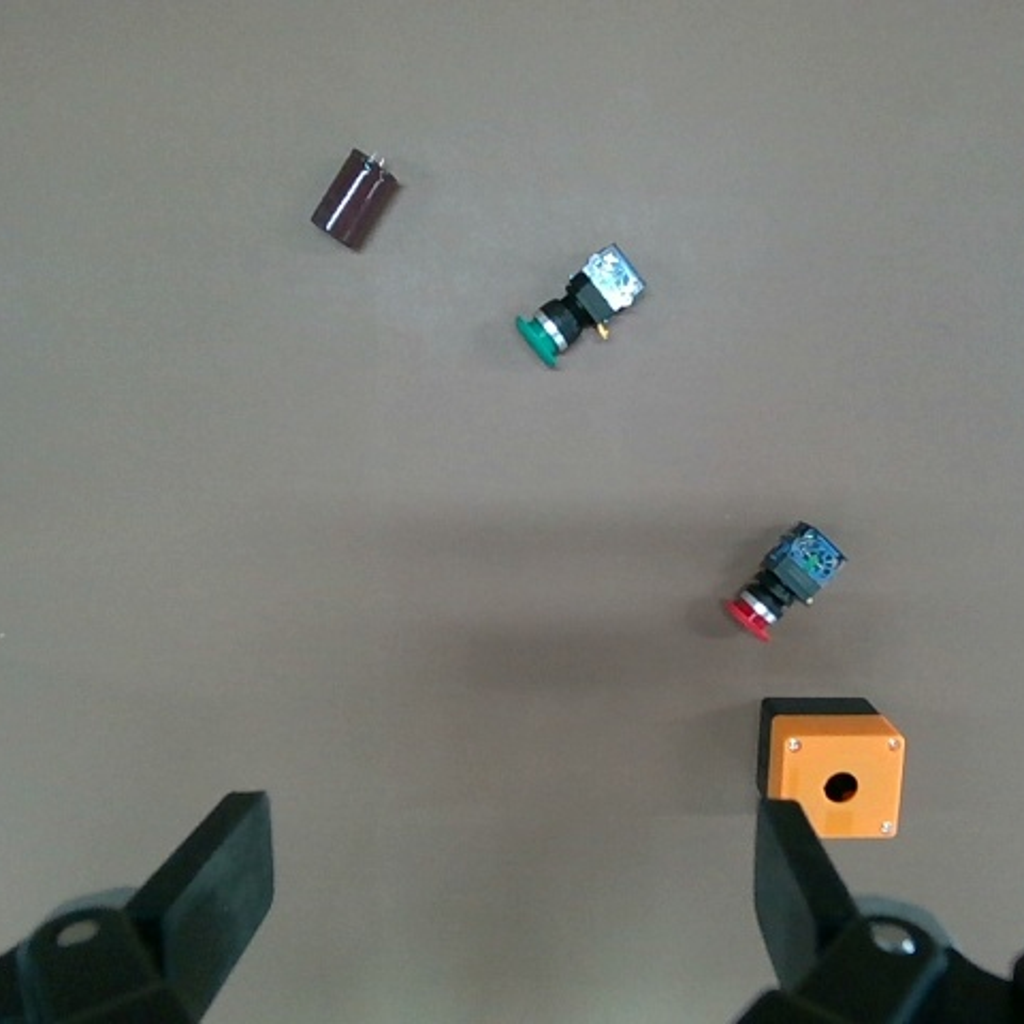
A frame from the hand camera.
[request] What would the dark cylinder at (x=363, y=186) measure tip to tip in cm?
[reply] 5.2 cm.
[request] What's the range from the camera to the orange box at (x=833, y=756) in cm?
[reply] 52.5 cm.
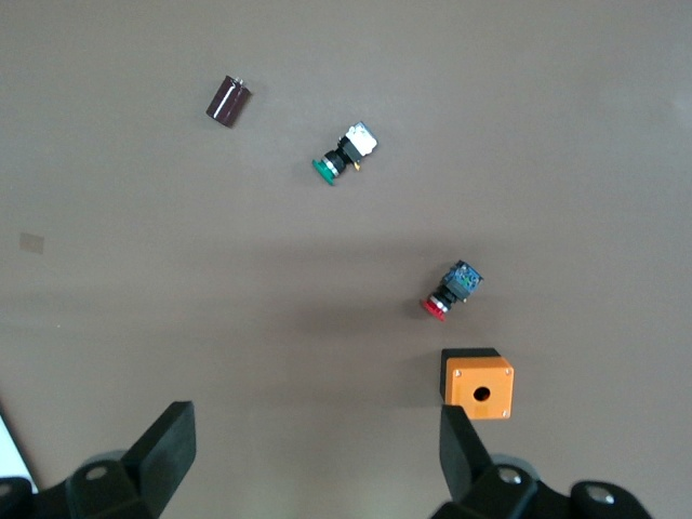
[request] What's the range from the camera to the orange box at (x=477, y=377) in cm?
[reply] 52.8 cm.
